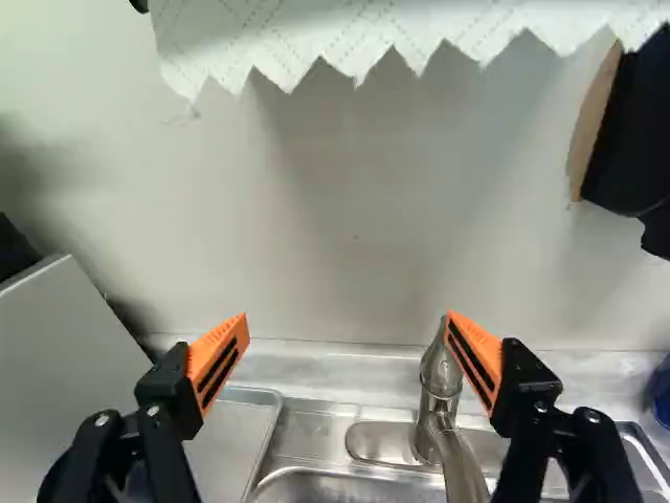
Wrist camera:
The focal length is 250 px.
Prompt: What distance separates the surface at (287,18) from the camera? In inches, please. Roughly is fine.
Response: 3 inches

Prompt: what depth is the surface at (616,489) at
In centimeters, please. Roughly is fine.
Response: 7 centimeters

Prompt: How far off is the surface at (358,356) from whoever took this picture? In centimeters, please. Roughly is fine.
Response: 42 centimeters

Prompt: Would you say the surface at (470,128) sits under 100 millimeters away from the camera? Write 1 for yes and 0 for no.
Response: 0

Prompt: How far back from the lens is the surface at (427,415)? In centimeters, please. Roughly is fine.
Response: 30 centimeters

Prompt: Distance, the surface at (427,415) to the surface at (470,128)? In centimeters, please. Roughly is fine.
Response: 33 centimeters

